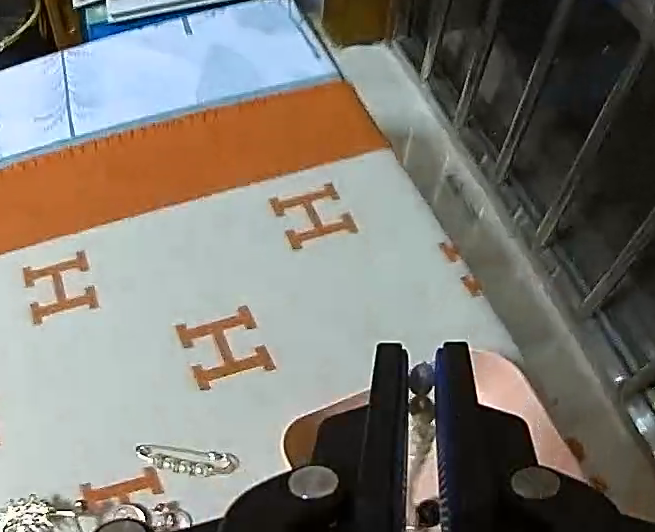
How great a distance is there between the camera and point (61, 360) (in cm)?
34.3

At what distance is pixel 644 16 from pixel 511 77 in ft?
0.883

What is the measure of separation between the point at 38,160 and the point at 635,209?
57.4 centimetres

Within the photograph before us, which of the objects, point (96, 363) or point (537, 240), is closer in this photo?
point (96, 363)

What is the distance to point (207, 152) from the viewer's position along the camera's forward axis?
0.430 metres

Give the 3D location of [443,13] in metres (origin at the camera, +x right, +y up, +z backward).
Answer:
(0.167, 0.375, -0.849)

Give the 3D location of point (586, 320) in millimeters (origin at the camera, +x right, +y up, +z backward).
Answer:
(328, -75, -737)

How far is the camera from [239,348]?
35.6cm

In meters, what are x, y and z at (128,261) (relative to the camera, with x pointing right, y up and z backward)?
(-0.128, 0.001, -0.381)

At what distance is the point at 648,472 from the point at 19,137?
0.755m

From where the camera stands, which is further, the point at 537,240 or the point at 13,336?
the point at 537,240

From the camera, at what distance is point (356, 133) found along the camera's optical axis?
0.445m

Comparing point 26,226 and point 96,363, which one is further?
point 26,226

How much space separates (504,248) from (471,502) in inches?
30.84

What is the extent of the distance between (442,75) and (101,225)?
679 mm

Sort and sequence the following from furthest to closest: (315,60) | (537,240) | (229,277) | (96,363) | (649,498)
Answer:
(537,240) > (649,498) > (315,60) > (229,277) > (96,363)

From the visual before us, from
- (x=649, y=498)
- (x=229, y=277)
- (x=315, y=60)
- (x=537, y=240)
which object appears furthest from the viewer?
(x=537, y=240)

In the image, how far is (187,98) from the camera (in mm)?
459

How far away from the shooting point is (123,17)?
78.0 cm

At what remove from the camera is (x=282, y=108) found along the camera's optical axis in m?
0.454

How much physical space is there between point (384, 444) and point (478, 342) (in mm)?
287

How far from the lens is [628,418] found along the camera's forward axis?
0.682 metres

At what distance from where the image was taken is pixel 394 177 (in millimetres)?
425
